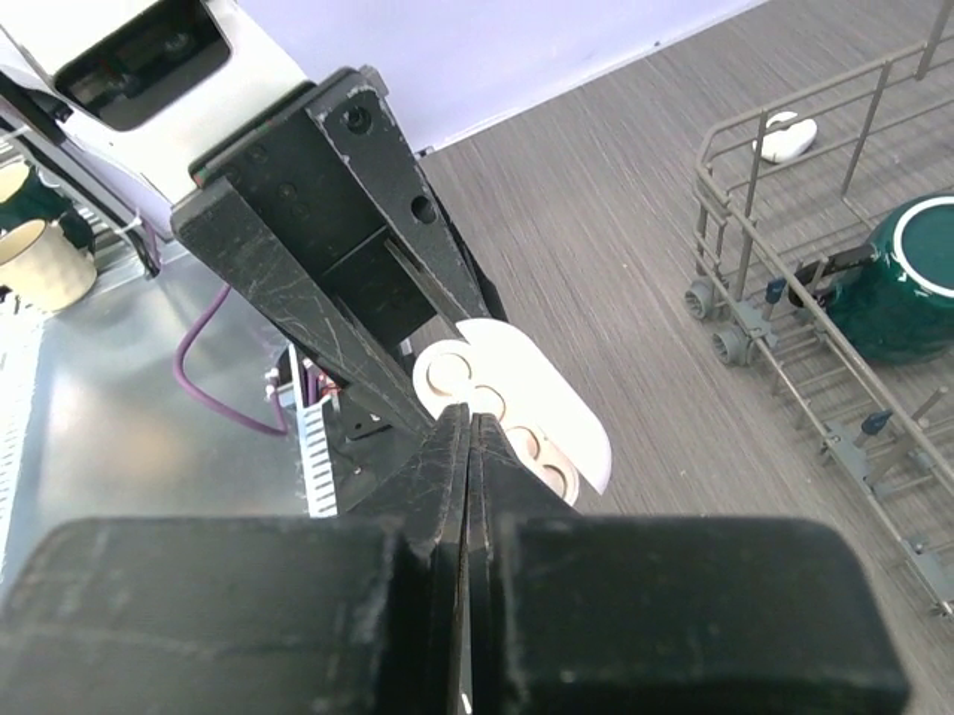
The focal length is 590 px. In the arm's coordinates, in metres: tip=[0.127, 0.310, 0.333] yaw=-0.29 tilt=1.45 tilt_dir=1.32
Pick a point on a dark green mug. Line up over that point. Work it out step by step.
Dark green mug: pixel (889, 301)
Going straight down, the gripper lands at: (598, 618)
Error right in the picture ~ 0.205 m
Error up in the picture ~ 0.157 m
Picture right, in the arm's axes = (cos(yaw), sin(yaw)) = (cos(-0.29), sin(-0.29)) = (0.958, -0.286)
Picture up, in the arm's axes = (-sin(yaw), cos(yaw)) = (0.286, 0.958)
Move = error right * picture right + error up * picture up = 0.205 * (0.958, -0.286) + 0.157 * (0.286, 0.958) = (0.241, 0.092) m
Target = tip + move = (0.127, 0.310) + (0.241, 0.092) = (0.368, 0.402) m
Length of the move = sqrt(0.241**2 + 0.092**2) = 0.258 m
Lined up to begin with (within 0.02 m)? 0.258 >= 0.02, so no
